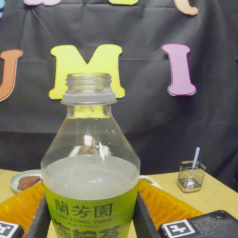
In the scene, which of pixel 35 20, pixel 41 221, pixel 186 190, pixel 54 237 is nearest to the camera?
pixel 41 221

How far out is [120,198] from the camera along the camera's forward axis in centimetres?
8.8

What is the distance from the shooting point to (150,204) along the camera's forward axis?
103mm

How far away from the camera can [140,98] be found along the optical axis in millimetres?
785

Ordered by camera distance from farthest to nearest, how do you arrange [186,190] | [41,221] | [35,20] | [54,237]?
[35,20], [186,190], [54,237], [41,221]

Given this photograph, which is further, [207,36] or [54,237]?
[207,36]

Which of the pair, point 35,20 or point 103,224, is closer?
point 103,224

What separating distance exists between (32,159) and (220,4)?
1.587 m

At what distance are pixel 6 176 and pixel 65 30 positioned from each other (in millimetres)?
819

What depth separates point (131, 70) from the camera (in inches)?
30.86

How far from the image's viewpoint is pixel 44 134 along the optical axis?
2.406 feet

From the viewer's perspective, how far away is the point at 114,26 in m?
0.773

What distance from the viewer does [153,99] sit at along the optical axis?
79.3 centimetres

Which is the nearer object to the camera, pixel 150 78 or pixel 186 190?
pixel 186 190

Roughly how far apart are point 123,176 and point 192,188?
0.544 m

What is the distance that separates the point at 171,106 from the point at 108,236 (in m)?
0.776

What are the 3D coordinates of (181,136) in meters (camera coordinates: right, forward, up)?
(0.302, 0.820, -0.100)

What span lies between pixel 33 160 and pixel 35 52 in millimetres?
583

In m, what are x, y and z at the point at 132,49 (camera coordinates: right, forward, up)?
(0.076, 0.788, 0.371)

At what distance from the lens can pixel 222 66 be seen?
2.736 feet

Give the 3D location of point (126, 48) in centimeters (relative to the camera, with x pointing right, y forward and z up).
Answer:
(4.4, 78.4, 37.6)

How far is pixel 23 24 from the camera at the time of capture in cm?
69.7

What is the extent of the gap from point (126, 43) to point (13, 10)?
67.5 cm
